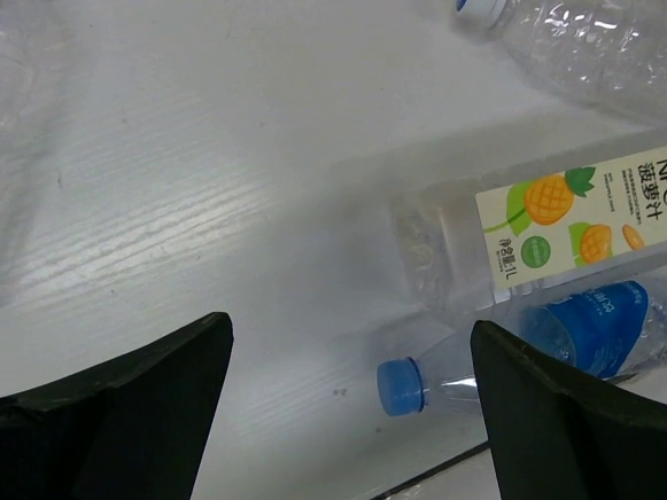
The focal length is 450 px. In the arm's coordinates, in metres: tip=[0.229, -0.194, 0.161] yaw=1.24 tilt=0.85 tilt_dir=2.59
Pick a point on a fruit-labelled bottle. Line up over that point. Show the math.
Fruit-labelled bottle: pixel (536, 232)
Going straight down, the gripper lands at: (306, 288)
Error right in the image ≈ 0.110 m
Error up in the image ≈ 0.035 m
Image right, in the arm's axes = (cos(yaw), sin(yaw)) = (cos(1.24), sin(1.24)) = (0.325, 0.946)
Image up, in the arm's axes = (-sin(yaw), cos(yaw)) = (-0.946, 0.325)
Move = error right × image right + error up × image up = 0.110 × (0.325, 0.946) + 0.035 × (-0.946, 0.325) = (0.003, 0.115) m
Goal = tip + move = (0.229, -0.194) + (0.003, 0.115) = (0.232, -0.079) m
Distance to move = √(0.003² + 0.115²) = 0.115 m
Lined up before the move (within 0.02 m)? 0.115 ≥ 0.02, so no
